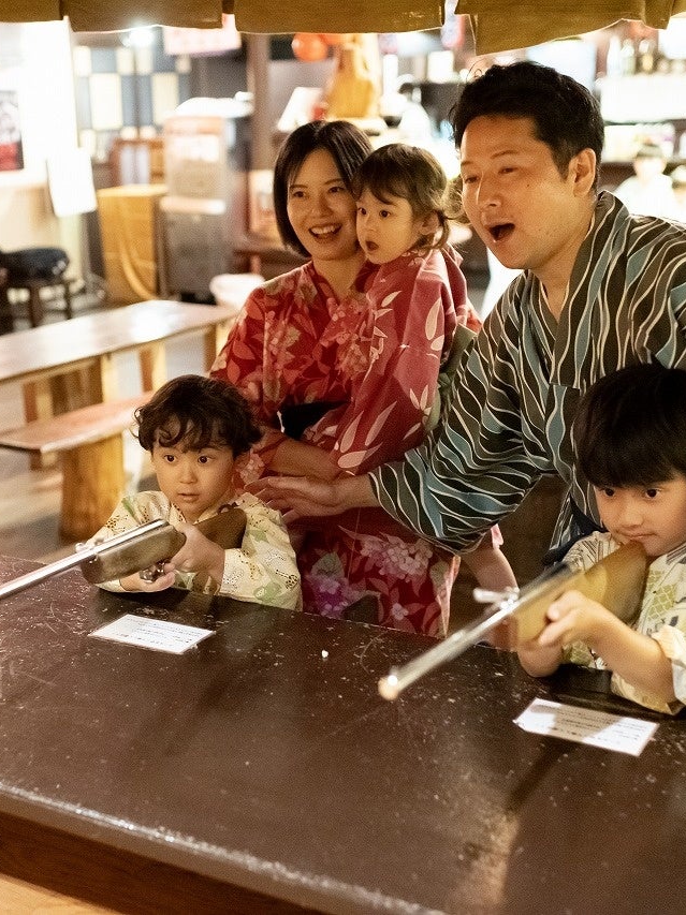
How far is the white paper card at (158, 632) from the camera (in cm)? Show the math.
Opposite edges: (90, 635), (212, 631)
True size ~ 19.4 cm
Apparent size = sqrt((212 - 90)**2 + (635 - 631)**2) = 122 px
Focal length ~ 1260 px
Depth = focal length * true size / apparent size = 1260 * 19.4 / 122 = 200.4 cm
